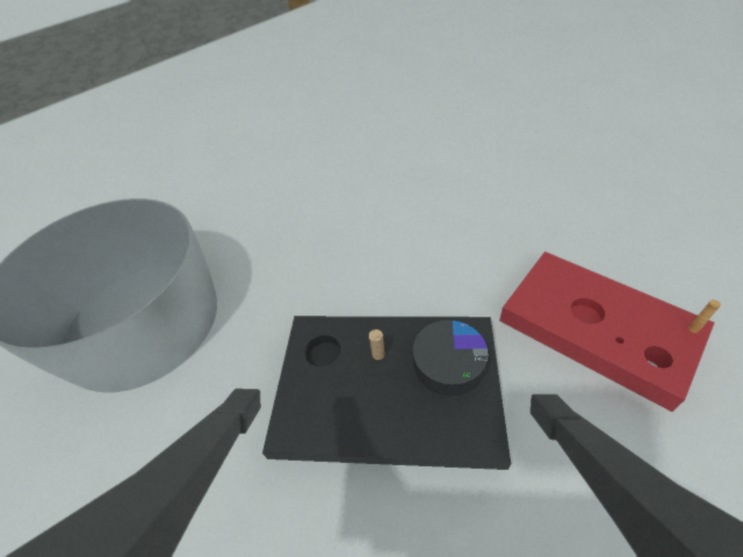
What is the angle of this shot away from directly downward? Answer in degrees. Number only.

41

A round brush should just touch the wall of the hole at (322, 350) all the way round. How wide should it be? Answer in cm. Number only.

2

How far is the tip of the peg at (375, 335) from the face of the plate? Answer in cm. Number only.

2

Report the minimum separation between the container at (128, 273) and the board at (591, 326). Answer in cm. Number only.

18

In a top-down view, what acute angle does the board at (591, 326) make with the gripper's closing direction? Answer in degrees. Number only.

38

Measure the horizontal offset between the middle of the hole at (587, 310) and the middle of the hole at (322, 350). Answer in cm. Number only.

15

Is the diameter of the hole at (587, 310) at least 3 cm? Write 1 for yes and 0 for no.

0

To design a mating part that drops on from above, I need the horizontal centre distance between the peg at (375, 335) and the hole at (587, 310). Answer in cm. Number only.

12

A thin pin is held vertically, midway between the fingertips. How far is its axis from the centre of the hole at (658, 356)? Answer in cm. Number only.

14

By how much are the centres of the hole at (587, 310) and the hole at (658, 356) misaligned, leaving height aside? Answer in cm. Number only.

4

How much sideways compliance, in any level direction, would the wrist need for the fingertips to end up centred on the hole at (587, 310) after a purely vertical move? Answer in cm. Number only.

14

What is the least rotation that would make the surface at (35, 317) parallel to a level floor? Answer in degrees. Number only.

82

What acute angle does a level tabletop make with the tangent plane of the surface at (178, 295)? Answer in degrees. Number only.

87

